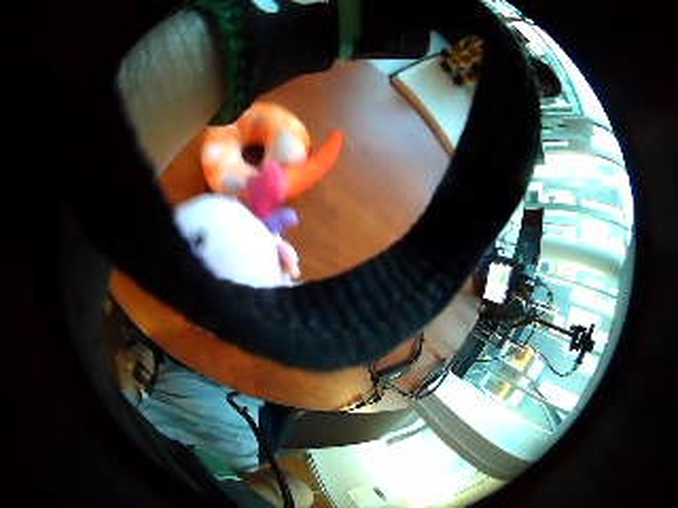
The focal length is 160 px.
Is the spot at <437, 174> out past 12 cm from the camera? yes
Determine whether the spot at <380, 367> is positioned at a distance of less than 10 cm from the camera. no
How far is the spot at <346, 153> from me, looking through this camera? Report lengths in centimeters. About 19.0 cm.
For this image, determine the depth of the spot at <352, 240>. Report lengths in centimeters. Somewhere near 20.6 cm.
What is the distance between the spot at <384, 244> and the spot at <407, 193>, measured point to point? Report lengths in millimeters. About 89 mm, straight-line.
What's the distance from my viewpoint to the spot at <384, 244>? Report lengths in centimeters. I'd estimate 22.6 cm.
